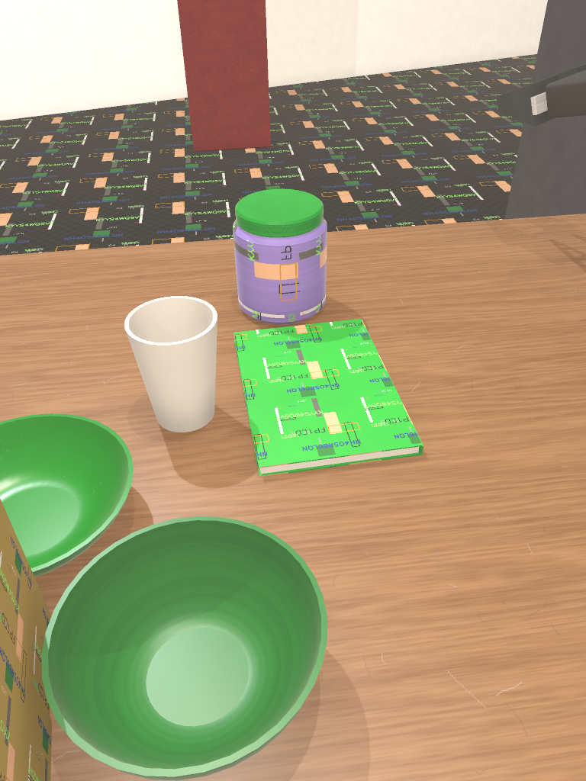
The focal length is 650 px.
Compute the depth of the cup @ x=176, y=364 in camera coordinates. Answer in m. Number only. 0.462
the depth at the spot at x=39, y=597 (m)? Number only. 0.356
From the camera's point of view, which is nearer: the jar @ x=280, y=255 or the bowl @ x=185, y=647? bowl
